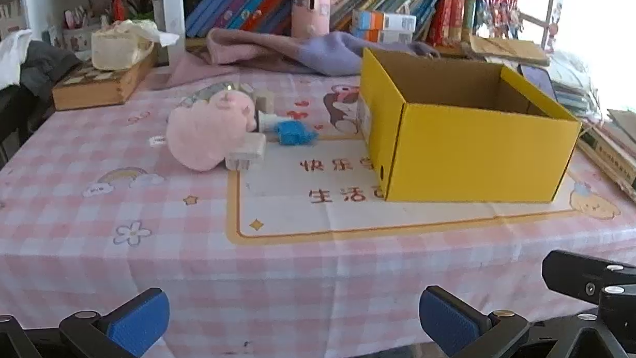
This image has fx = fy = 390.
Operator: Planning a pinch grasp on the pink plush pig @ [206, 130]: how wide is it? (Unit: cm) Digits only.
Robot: 7.4
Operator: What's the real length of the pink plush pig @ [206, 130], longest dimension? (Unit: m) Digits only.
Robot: 0.107
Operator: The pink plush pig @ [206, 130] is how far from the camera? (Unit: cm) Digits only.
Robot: 42.4
